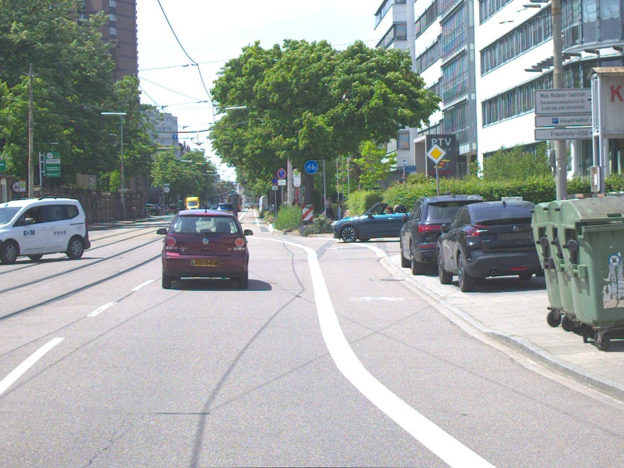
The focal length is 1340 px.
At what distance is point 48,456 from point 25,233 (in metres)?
29.8

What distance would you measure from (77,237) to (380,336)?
80.2 feet

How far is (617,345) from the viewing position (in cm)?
1280

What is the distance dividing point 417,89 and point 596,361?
50.5 meters

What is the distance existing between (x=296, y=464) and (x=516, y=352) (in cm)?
651

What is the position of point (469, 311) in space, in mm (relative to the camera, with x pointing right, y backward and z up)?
(2256, -19200, -1106)

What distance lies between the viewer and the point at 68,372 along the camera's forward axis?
12.4 m

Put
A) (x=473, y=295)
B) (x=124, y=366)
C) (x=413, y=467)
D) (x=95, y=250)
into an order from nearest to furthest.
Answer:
(x=413, y=467), (x=124, y=366), (x=473, y=295), (x=95, y=250)

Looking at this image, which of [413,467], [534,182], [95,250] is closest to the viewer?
[413,467]

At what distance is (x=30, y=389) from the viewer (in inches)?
445

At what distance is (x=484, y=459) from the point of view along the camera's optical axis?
8215 mm

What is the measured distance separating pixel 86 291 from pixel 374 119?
3776 cm

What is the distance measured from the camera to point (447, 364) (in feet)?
42.5

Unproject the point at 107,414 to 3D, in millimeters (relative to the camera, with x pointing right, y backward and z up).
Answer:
(-1514, -9875, -1328)

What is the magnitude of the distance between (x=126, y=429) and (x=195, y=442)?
2.28 feet

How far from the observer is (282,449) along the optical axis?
8580 mm

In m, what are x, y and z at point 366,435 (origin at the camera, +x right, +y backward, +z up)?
(0.37, -9.07, -1.36)

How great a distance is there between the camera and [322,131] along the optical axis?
193 feet

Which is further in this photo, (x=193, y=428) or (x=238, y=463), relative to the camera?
(x=193, y=428)

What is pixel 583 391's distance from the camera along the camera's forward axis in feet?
36.3

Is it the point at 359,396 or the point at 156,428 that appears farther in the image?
the point at 359,396

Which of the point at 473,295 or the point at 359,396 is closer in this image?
the point at 359,396

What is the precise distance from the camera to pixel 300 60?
62282 mm
